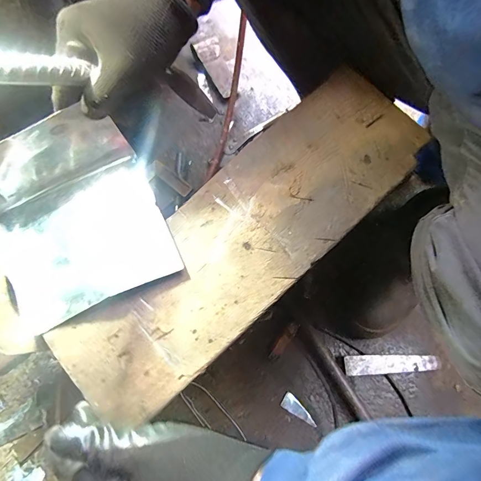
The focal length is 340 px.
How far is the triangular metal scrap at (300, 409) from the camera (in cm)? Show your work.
Endpoints: (281, 401), (316, 426)
True span ≈ 7.5 cm
Apparent span = √((316 - 281)² + (426 - 401)²) = 43 px
Distance = focal length · true span / apparent span = 340 · 7.5 / 43 = 59.3 cm
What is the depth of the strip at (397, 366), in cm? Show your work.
Endpoints: (344, 366), (439, 364)
True span ≈ 16.9 cm
Apparent span = √((439 - 344)² + (366 - 364)²) = 95 px
Distance = focal length · true span / apparent span = 340 · 16.9 / 95 = 60.5 cm
